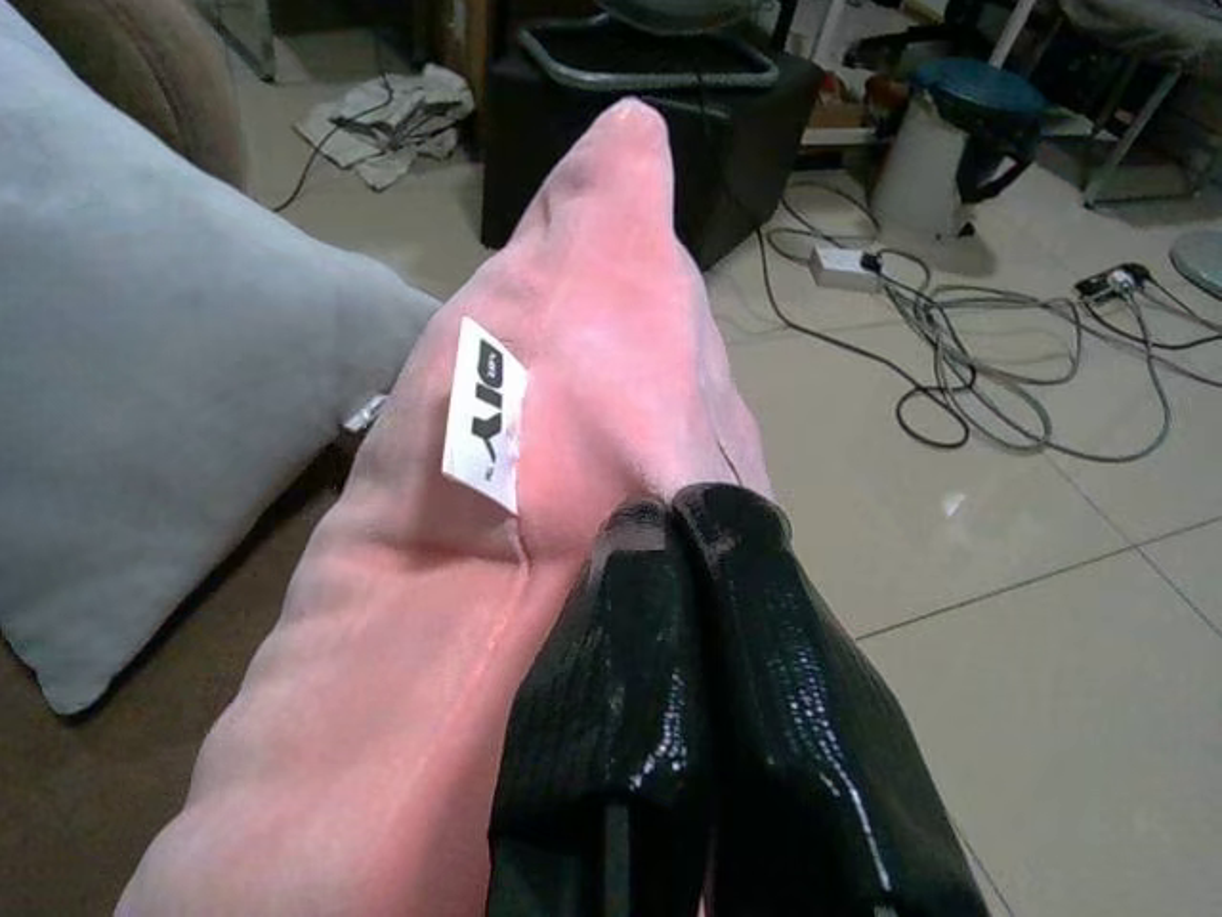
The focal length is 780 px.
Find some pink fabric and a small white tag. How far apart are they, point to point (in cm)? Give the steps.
Pink fabric: pixel (346, 778), depth ≈ 11.2 cm
Small white tag: pixel (489, 377), depth ≈ 13.6 cm
Difference in the image plane ≈ 6.2 cm
Depth difference = 13.6 − 11.2 = 2.4 cm
Distance = √(difference in the image plane² + depth difference²) = √(6.2² + 2.4²) = 6.6 cm
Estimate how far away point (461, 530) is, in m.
0.126
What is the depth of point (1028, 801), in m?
0.867
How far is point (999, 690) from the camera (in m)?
0.955
